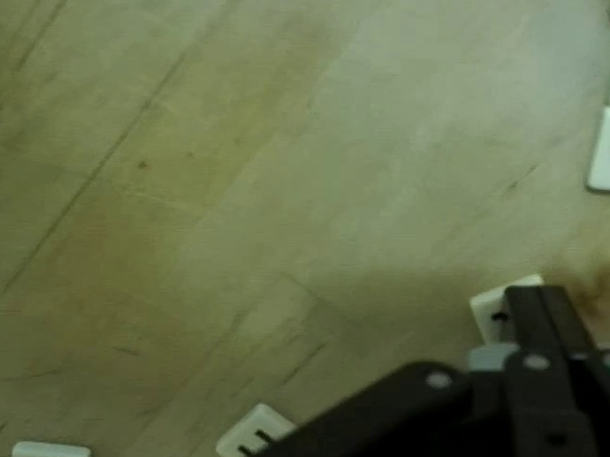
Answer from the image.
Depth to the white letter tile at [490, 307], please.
approx. 16.9 cm
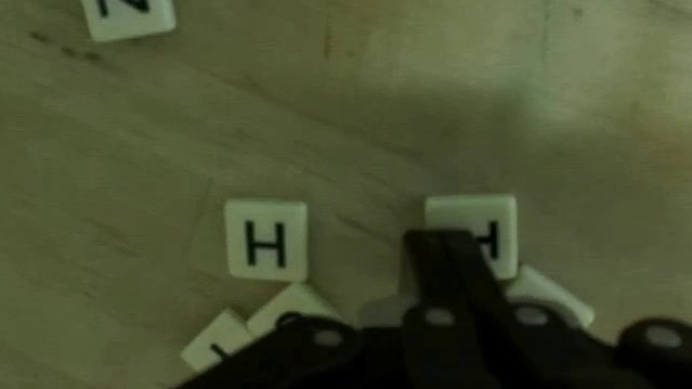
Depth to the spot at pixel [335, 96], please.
approx. 17.0 cm
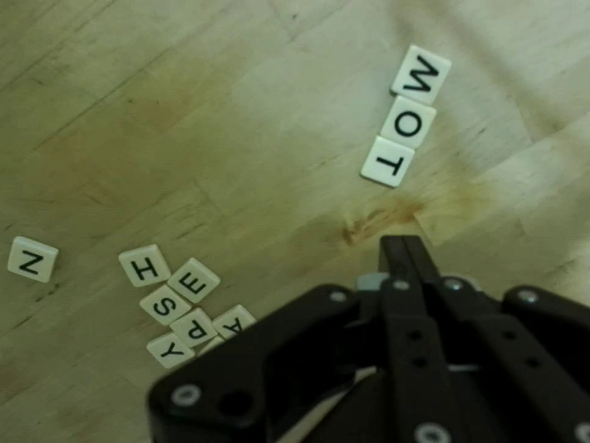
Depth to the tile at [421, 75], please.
approx. 18.1 cm
